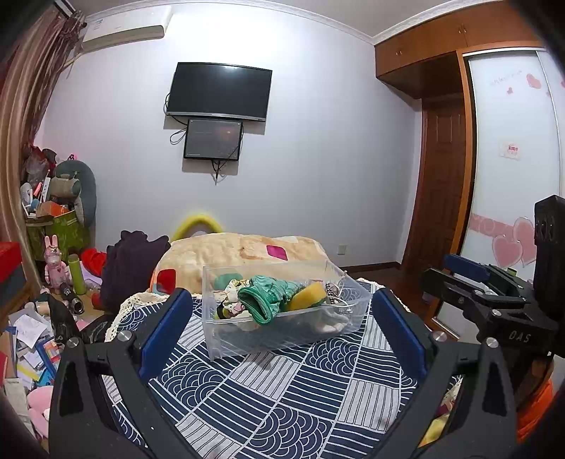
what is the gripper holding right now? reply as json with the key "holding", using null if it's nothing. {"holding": null}
What's the range from the camera to the spot at (307, 300)? Use a full sentence. The camera depth at the spot at (307, 300) is 0.284 m.
Compute the norm of the vector from the spot at (263, 300) to the spot at pixel (233, 290). Use a full sentence. From the spot at (263, 300) to the spot at pixel (233, 290) it is 0.071 m.
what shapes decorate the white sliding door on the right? pink hearts
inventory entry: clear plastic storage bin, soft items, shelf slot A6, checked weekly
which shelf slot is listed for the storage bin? slot A6
In terms of distance to the camera, which is greater: the spot at (263, 300) or the spot at pixel (159, 203)? Use a full sentence. As for the spot at (263, 300) and the spot at pixel (159, 203), the farther away is the spot at pixel (159, 203).
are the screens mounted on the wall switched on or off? both screens look dark, so they appear to be off.
For the log: distance between the spot at pixel (405, 242) and the spot at (307, 300)? Use a full sentence. Measured point to point, the spot at pixel (405, 242) and the spot at (307, 300) are 2.376 m apart.
